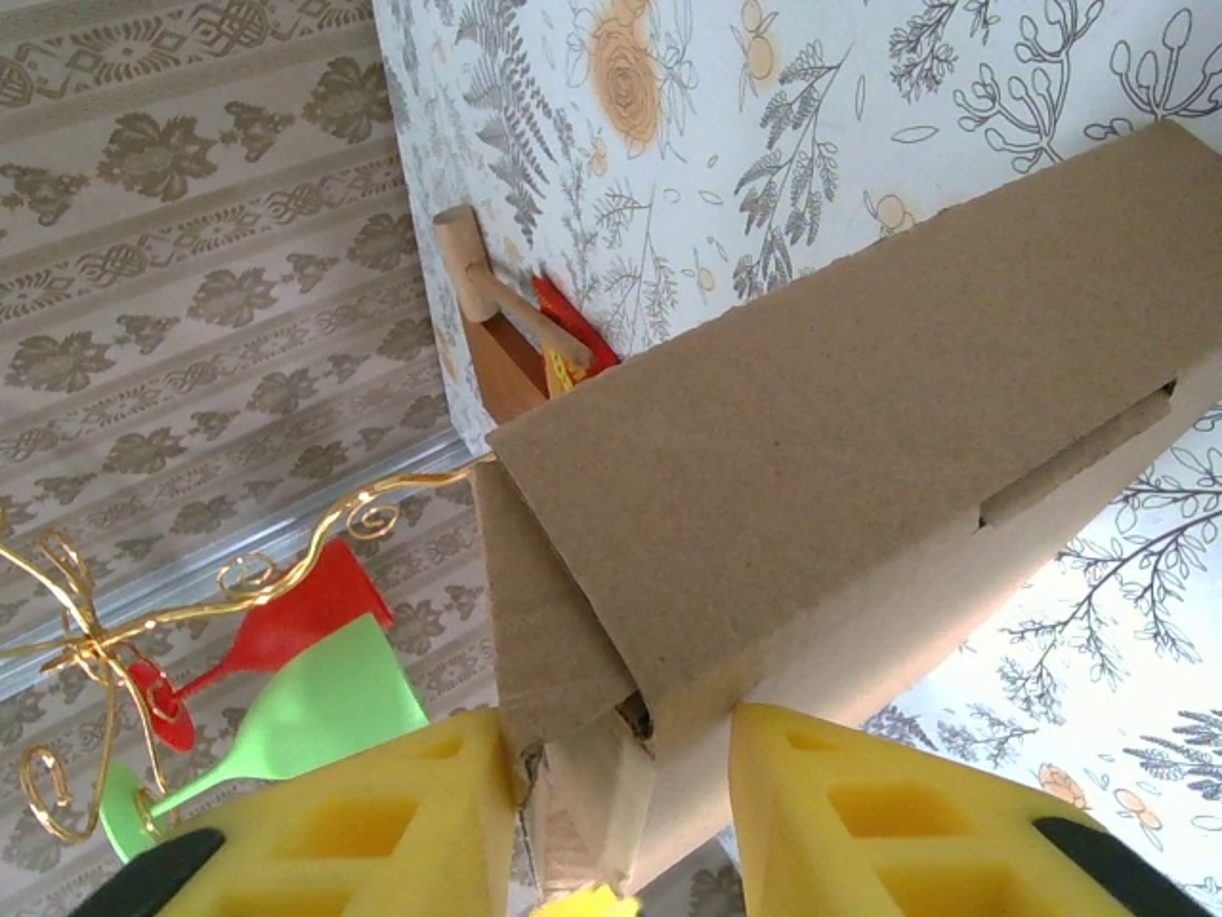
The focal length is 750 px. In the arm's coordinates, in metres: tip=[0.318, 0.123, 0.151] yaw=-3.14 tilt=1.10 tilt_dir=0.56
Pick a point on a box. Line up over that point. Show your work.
Box: at (778, 511)
Going straight down, the gripper lands at: (626, 742)
Offset right in the image ≈ -0.009 m (as if seen from straight overhead; perspective puts the point's pixel right of the landing spot)
Offset up in the image ≈ 0.019 m
Image right, in the arm's axes = (cos(yaw), sin(yaw)) = (cos(-3.14), sin(-3.14)) = (-1.000, -0.002)
Image up, in the arm's axes = (-sin(yaw), cos(yaw)) = (0.002, -1.000)
Move = offset right × image right + offset up × image up = -0.009 × (-1.000, -0.002) + 0.019 × (0.002, -1.000) = (0.009, -0.019) m
New position = tip + move = (0.318, 0.123) + (0.009, -0.019) = (0.327, 0.104) m
Distance to move = √(0.009² + (-0.019)²) = 0.021 m
Lined up before the move (within 0.02 m)? 0.021 ≥ 0.02, so no
